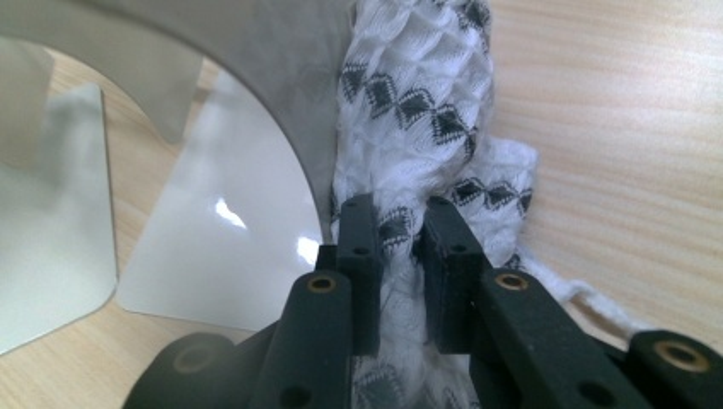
Q1. What depth would a depth sensor at the camera report for point 70,275 (inches)?
A1. ~5.7 in

Q2. I want to know how far point 67,358 is from the camera. Answer in inches.
A2. ~5.1 in

Q3. Of point 520,94 and point 324,358, which is a longer way from the camera?
A3. point 520,94

Q4. Depth reading at point 210,65 (inches)?
A4. ~7.8 in

